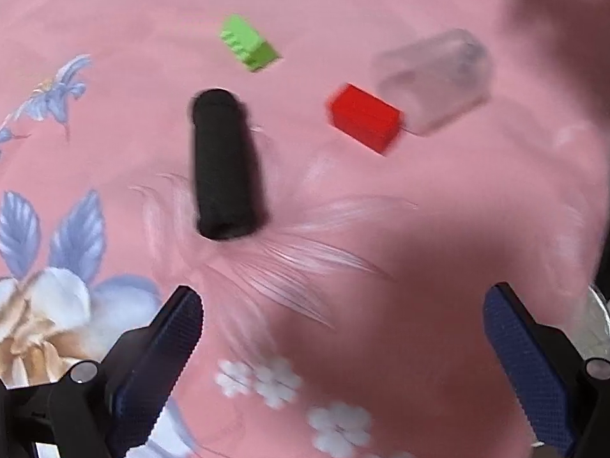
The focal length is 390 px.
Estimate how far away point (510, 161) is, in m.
0.217
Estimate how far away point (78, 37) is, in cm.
27.6
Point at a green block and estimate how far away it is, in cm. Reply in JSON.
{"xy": [240, 36], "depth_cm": 24.1}
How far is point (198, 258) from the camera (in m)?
0.200
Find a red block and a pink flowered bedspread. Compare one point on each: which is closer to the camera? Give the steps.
Red block: pixel (361, 114), depth ≈ 21.1 cm
Pink flowered bedspread: pixel (343, 434), depth ≈ 16.2 cm
Depths: 16.2 < 21.1
Closer to the camera: pink flowered bedspread
